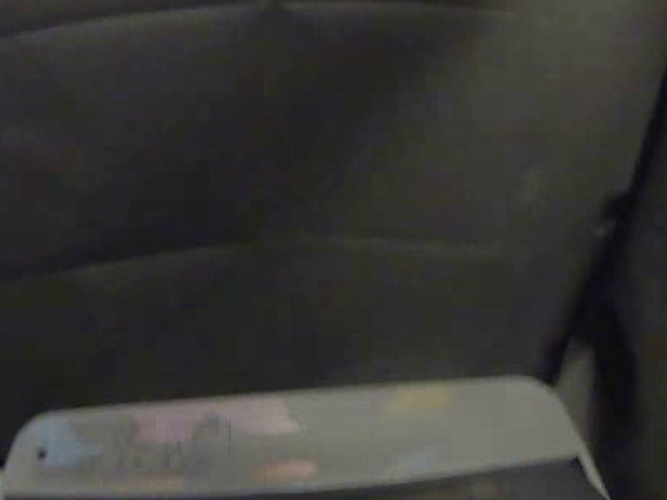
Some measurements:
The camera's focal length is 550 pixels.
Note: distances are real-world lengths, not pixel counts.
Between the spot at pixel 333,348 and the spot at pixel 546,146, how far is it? around 43.0 cm
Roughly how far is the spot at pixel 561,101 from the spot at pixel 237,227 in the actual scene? around 43.6 cm
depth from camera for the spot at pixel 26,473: around 29.7 cm
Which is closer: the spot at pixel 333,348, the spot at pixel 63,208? the spot at pixel 63,208
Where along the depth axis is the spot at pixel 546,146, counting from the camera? around 65.6 cm
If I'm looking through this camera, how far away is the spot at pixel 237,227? around 63.7 cm
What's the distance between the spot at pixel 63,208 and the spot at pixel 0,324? around 21.9 cm
